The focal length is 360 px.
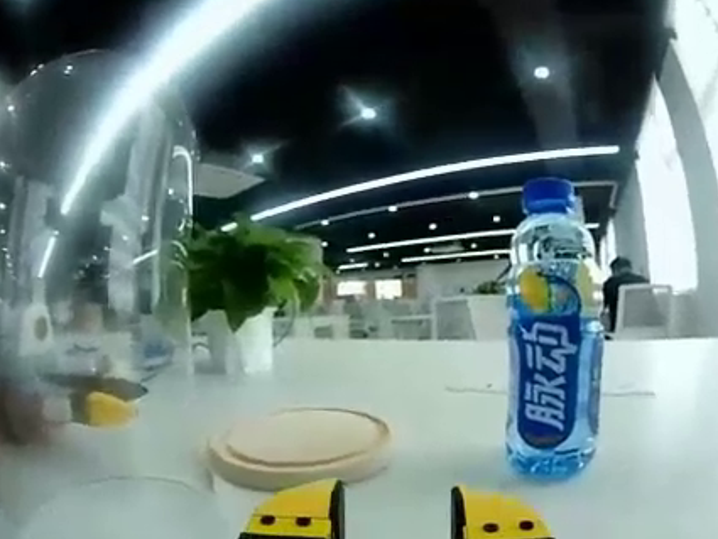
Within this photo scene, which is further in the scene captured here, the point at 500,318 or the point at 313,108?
the point at 313,108

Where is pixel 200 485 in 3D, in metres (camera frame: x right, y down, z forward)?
(-0.121, 0.151, 0.206)

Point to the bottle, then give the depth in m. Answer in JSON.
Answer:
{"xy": [554, 333], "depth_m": 0.193}

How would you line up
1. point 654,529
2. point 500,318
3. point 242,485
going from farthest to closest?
point 500,318 > point 242,485 > point 654,529

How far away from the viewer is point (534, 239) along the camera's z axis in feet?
0.681

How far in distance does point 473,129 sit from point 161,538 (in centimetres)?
366.4

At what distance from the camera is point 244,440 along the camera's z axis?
26.3 centimetres

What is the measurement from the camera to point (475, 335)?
133.9 cm

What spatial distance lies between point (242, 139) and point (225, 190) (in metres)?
0.807

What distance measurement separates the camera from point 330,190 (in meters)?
4.486

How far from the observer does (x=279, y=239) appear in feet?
2.122

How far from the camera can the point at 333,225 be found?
530.1 cm

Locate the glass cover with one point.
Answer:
(80,320)

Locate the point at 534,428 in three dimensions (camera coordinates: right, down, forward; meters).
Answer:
(0.113, 0.102, 0.195)

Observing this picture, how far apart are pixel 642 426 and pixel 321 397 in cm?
39.4

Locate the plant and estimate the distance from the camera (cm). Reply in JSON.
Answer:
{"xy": [244, 283], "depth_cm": 62.2}

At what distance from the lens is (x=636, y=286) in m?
1.910

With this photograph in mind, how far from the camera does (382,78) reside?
8.674 feet

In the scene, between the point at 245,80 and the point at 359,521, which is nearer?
the point at 359,521

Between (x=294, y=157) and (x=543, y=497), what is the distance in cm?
395.5
